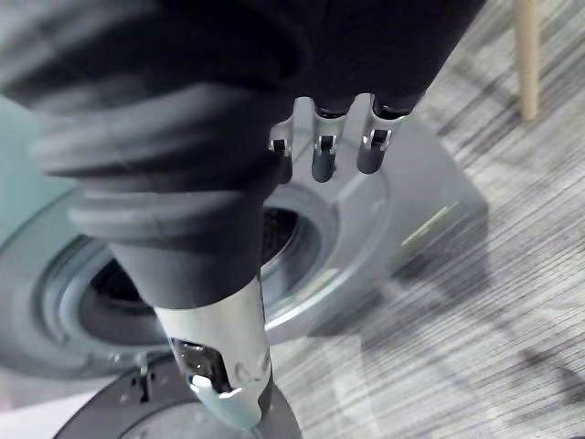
Prompt: Distance from camera to the spot at pixel column 372, row 210: does it exceed 20 cm? Return a boolean.
Response: true

Prompt: Distance from camera to the spot at pixel column 175, row 400: does it exceed 64 cm? Return a boolean.
Response: false

Prompt: what is distance of the spot at pixel column 329, row 412 to the camera
Measure in centimeters. Number only.
Response: 73.4

Prompt: What's the depth to the spot at pixel column 100, row 415 (centimeters)? Number only.
Response: 34.1

Prompt: How far away from the viewer does the spot at pixel column 362, row 160 sit (centimeters)? Number only.
Response: 17.1

